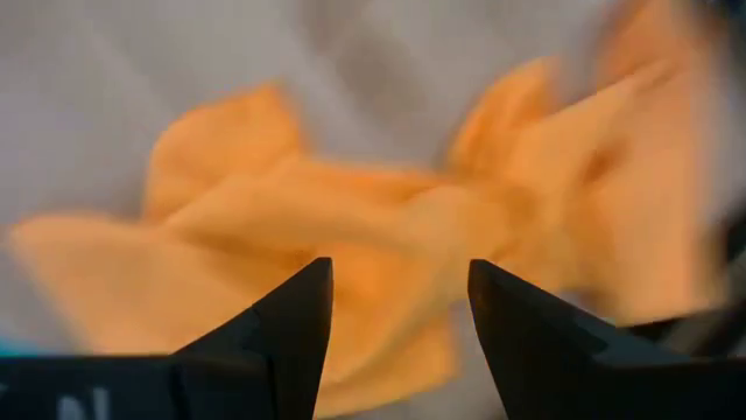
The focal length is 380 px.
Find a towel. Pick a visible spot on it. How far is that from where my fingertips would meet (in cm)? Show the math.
Where the fingertips would meet: at (409, 275), depth ≈ 10.9 cm
Towel: at (561, 198), depth ≈ 23.7 cm
Forward = object depth - fingertip depth = 23.7 - 10.9 = 12.8 cm
Right of the fingertips ≈ 10.8 cm
Down from the fingertips ≈ -2.6 cm
Straight-line distance = √(forward² + right² + down²) = √(12.8² + 10.8² + (-2.6)²) = 16.9 cm
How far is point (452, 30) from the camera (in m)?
0.271
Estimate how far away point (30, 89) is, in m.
0.220
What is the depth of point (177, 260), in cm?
21.6
